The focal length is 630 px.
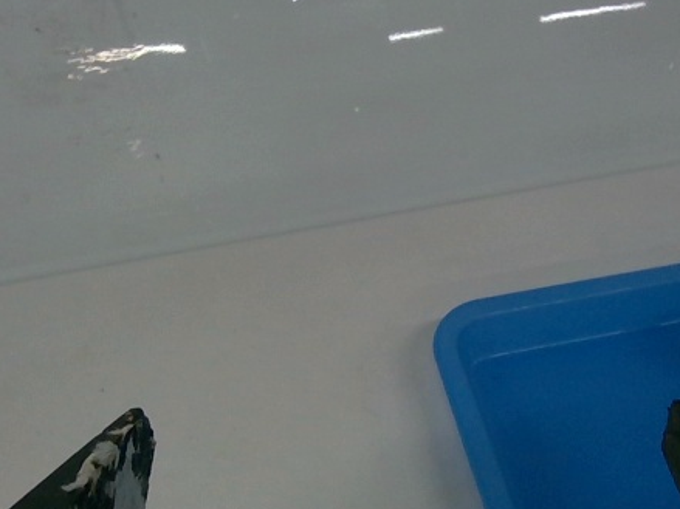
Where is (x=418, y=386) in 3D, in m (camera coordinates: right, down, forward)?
(0.048, 0.080, 0.376)

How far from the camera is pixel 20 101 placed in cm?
45.2

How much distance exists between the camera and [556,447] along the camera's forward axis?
1.103 feet

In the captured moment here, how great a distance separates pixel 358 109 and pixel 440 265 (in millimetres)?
135

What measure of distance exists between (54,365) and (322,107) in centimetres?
26.2

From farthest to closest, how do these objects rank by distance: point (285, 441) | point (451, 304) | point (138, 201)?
point (138, 201) → point (451, 304) → point (285, 441)

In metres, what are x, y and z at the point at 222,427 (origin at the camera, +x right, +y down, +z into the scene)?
(-0.069, 0.103, 0.370)

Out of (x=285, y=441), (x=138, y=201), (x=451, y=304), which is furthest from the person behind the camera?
(x=138, y=201)

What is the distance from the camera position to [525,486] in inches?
12.62

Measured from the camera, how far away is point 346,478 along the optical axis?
1.108 ft

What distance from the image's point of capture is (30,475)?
0.36 m

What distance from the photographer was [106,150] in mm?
472

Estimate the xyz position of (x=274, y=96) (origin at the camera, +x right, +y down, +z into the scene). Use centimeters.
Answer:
(-4.7, -11.6, 47.1)

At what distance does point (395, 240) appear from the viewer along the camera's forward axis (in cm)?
47.7

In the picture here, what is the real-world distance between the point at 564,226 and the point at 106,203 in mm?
350

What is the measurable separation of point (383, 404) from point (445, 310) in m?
0.09

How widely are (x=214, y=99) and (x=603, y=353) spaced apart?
32.0 cm

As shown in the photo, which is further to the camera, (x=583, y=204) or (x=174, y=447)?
(x=583, y=204)

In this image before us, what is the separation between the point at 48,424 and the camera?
15.14 inches

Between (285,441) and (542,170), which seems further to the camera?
(542,170)

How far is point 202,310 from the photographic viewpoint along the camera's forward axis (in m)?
0.44

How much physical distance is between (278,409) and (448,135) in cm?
25.8
